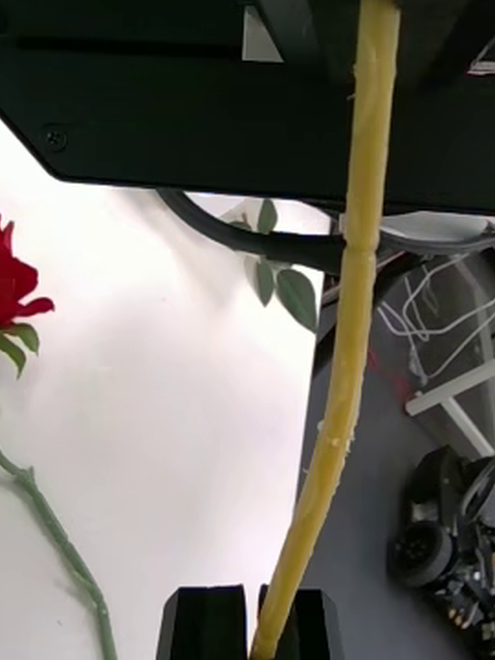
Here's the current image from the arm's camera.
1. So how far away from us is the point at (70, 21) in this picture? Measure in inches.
The depth is 4.0 inches.
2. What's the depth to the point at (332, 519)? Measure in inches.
I'd say 83.2 inches.
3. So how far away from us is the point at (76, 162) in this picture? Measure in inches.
It's roughly 4.2 inches from the lens.
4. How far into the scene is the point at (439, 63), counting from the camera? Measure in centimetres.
The point at (439, 63) sits about 7.3 centimetres away.
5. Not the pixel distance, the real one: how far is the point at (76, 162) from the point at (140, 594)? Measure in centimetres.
About 34.3 centimetres, straight-line.
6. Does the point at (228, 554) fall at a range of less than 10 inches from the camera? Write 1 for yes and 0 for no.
0
